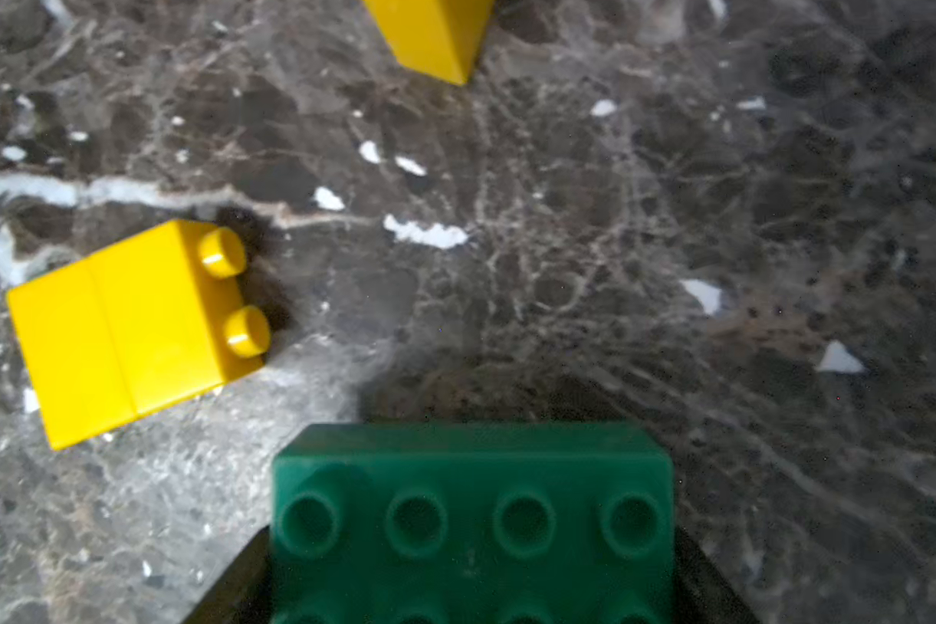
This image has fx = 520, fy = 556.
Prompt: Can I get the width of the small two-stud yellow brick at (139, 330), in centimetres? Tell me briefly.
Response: Just about 4.3 centimetres.

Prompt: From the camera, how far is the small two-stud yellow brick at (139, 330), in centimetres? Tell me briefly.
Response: It's about 10.0 centimetres away.

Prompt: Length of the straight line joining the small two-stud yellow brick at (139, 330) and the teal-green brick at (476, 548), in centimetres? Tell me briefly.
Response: Roughly 7.3 centimetres in a straight line.

